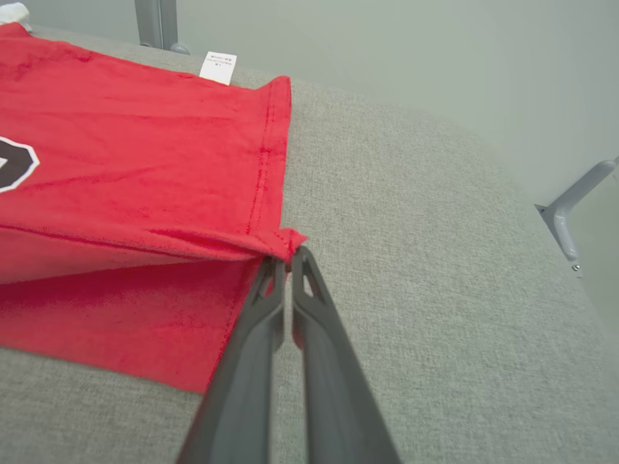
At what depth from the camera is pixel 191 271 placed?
15.2 centimetres

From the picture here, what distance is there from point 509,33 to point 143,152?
2.115ft

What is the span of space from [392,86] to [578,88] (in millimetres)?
344

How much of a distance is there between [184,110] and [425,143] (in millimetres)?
223

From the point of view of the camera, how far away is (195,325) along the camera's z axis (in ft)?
0.46

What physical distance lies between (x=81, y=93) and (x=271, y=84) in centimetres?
14.6

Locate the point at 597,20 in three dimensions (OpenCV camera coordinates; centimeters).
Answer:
(47.4, -34.9, 53.9)

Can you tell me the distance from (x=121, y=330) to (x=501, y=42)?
0.71 m

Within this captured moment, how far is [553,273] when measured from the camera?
25.4cm

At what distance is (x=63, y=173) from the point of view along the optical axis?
16.7cm

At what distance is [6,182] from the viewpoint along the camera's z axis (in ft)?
0.50

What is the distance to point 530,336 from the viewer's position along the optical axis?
0.20m

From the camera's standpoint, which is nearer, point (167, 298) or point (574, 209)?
point (167, 298)

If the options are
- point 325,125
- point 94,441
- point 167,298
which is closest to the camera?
point 94,441

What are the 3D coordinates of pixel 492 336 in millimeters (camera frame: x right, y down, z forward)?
(105, 60, 193)

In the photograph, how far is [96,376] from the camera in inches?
4.73

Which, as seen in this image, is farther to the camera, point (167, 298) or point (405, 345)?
point (405, 345)

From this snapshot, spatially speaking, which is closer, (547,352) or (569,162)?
(547,352)

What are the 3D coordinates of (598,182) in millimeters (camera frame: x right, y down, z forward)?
(649, -113, 758)

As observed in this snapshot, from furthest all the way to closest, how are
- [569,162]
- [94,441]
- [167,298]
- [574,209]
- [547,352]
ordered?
[574,209] > [569,162] > [547,352] > [167,298] > [94,441]

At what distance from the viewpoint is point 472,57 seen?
0.59 m

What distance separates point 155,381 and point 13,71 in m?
0.25

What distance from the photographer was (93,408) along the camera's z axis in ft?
0.38
